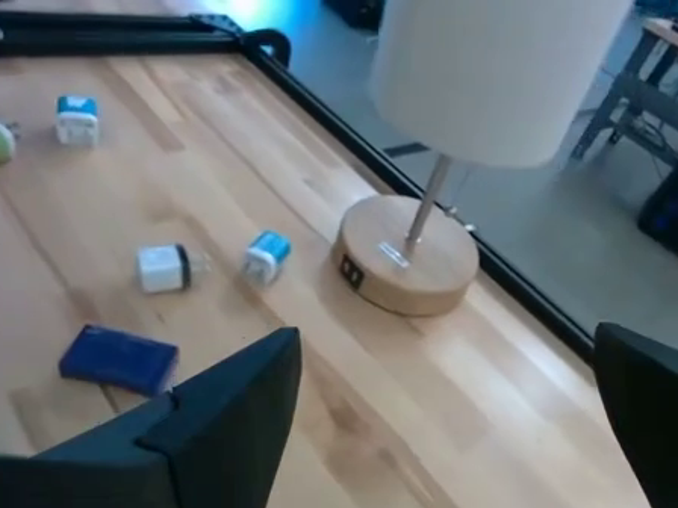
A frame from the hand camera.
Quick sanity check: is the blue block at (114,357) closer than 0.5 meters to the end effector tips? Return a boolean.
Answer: True
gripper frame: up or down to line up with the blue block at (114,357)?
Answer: Down
